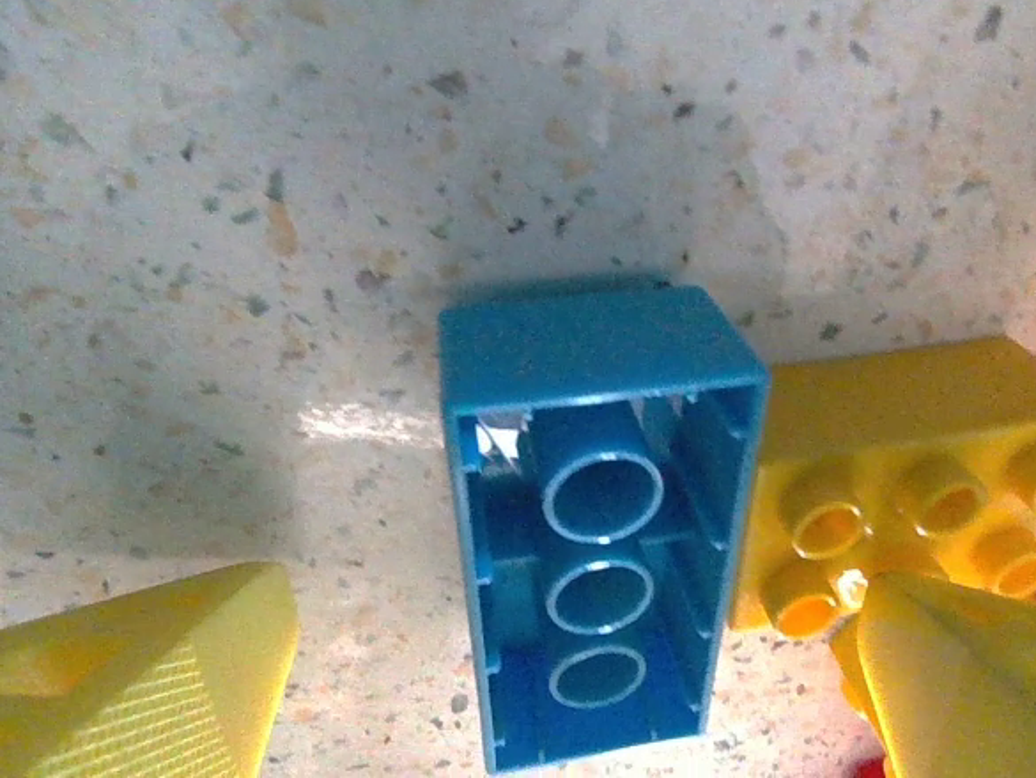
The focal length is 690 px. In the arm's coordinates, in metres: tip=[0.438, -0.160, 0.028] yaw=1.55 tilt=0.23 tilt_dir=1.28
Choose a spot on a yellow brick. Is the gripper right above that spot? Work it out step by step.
Yellow brick: at (921, 477)
Spot straight below the gripper: (575, 605)
Gap right in the image: about 0.043 m
Gap up in the image: about 0.020 m
Image right, in the arm's axes = (cos(yaw), sin(yaw)) = (cos(1.55), sin(1.55)) = (0.021, 1.000)
Image up, in the arm's axes = (-sin(yaw), cos(yaw)) = (-1.000, 0.021)
Move = gap right * image right + gap up * image up = 0.043 * (0.021, 1.000) + 0.020 * (-1.000, 0.021) = (-0.019, 0.043) m
Goal = tip + move = (0.438, -0.160) + (-0.019, 0.043) = (0.419, -0.117) m
Length of the move = sqrt((-0.019)^2 + 0.043^2) = 0.047 m
Lined up (within 0.02 m)? 0.047 >= 0.02, so no
